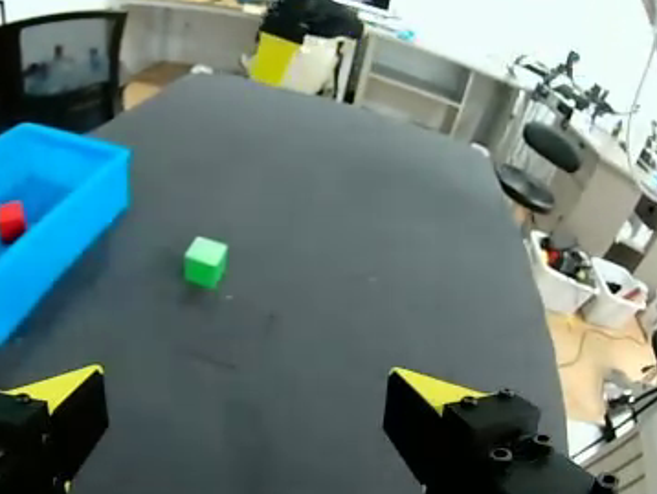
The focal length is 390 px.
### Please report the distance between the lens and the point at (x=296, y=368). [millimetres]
Roughly 302 millimetres from the viewpoint.

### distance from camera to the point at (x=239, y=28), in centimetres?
Approximately 272 centimetres.

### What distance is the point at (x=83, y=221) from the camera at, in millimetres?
304 millimetres from the camera.

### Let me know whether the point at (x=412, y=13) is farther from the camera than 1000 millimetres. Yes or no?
Yes.

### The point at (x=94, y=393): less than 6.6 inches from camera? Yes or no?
Yes.

